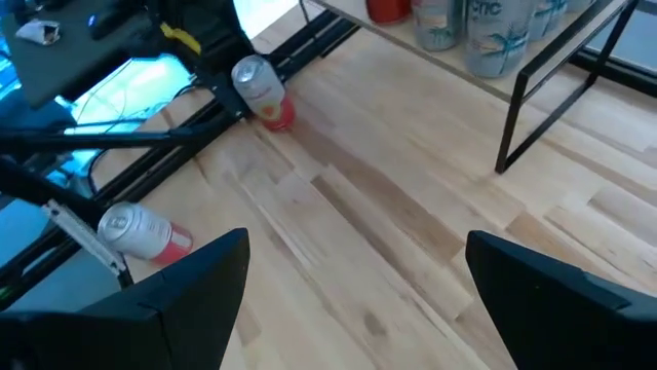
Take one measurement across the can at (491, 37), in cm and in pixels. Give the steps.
Physical span ≈ 5.2 cm
Edges: (467, 37), (526, 39)
Span in the image = √((526 - 467)² + (39 - 37)²) = 59 px
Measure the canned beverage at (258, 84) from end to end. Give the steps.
Physical span ≈ 13.6 cm
Edges: (241, 61), (290, 127)
Span in the image = √((290 - 241)² + (127 - 61)²) = 82 px
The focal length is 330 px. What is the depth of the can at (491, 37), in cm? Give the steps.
Depth = focal length × physical span / span in the image = 330 × 5.2 / 59 = 29.1 cm
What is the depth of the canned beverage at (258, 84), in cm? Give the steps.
Depth = focal length × physical span / span in the image = 330 × 13.6 / 82 = 54.7 cm
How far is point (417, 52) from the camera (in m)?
0.404
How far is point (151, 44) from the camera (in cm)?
36.1
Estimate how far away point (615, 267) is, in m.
0.362
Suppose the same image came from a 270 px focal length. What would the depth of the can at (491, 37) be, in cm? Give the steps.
Depth = focal length × physical span / span in the image = 270 × 5.2 / 59 = 23.8 cm
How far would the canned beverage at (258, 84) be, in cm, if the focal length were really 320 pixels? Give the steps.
Depth = focal length × physical span / span in the image = 320 × 13.6 / 82 = 53.1 cm
